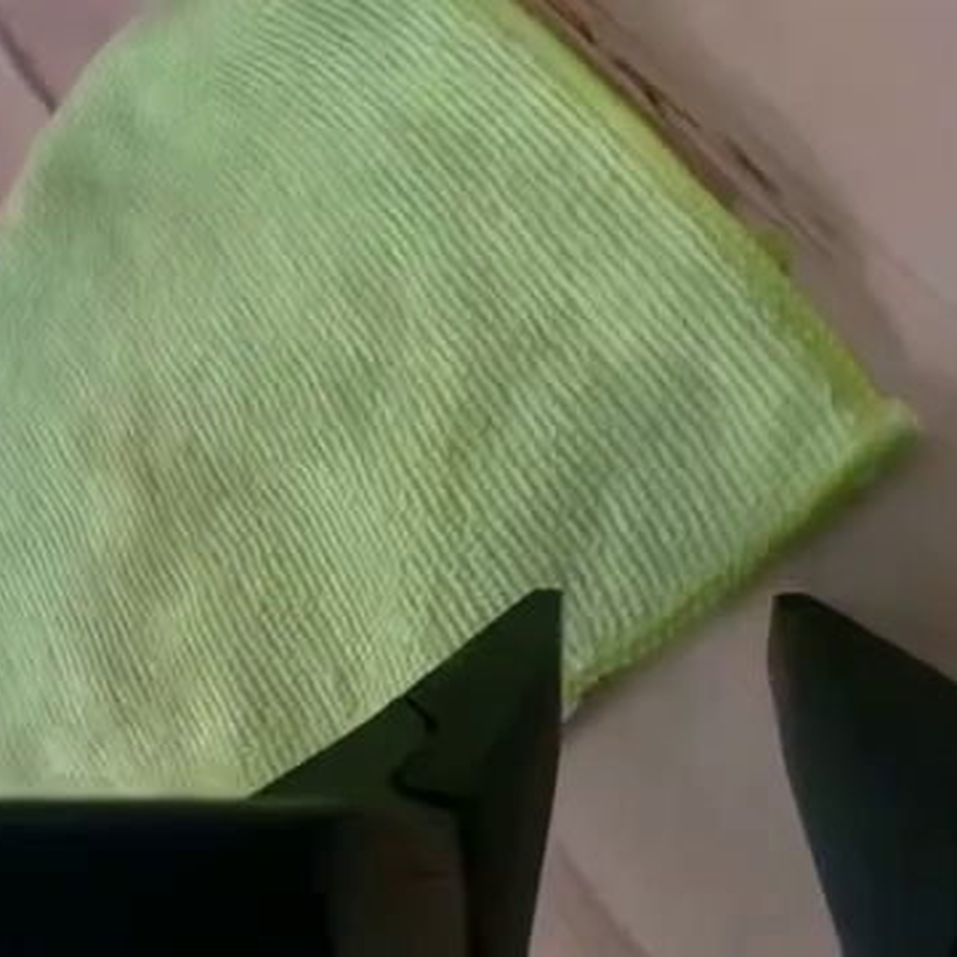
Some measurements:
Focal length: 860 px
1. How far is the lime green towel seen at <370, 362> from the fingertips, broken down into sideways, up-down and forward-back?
left: 4.9 cm, up: 2.6 cm, forward: 4.4 cm
